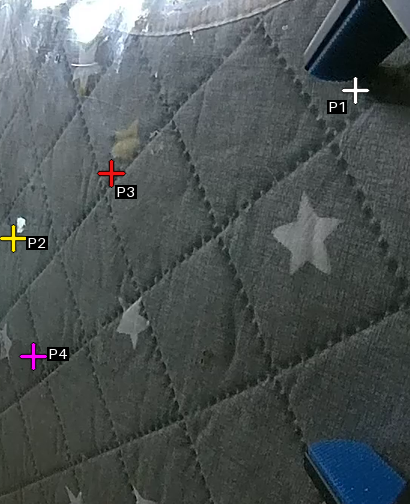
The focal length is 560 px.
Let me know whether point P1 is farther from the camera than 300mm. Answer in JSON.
{"result": false}
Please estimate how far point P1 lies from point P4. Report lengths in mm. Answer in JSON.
{"result_mm": 246}
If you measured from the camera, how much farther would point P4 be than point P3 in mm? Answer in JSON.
{"result_mm": 67}
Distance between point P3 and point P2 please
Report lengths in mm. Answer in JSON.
{"result_mm": 120}
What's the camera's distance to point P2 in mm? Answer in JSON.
{"result_mm": 339}
